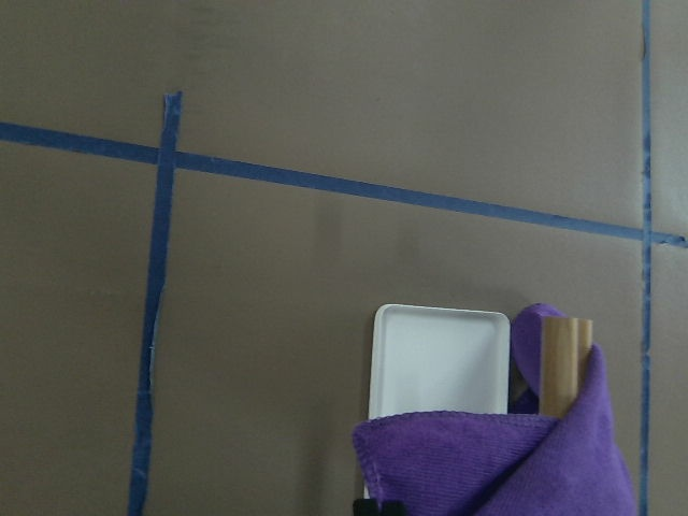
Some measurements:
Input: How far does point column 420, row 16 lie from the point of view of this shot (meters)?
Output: It's 0.370 m away.
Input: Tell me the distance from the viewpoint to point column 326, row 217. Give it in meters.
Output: It's roughly 0.334 m from the lens.
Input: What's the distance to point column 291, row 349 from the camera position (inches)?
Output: The depth is 12.6 in.
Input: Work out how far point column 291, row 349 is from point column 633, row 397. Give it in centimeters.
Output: The distance is about 30.6 cm.
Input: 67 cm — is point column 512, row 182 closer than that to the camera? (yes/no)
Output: Yes.
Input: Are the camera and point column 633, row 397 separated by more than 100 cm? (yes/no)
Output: No.
